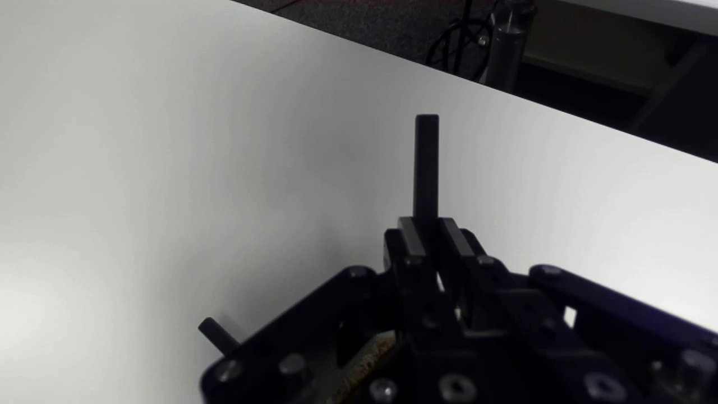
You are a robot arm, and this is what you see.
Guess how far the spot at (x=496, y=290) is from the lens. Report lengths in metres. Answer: Around 0.107 metres.
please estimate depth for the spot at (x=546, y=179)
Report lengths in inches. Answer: It's about 11.4 inches away.
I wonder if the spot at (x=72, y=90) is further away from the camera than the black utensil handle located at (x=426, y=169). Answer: Yes
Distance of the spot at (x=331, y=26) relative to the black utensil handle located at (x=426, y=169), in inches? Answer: Just about 55.9 inches.
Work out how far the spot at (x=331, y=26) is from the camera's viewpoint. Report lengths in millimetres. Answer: Depth: 1429 millimetres.
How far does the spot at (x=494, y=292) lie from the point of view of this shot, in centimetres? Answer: Looks like 10.5 centimetres.
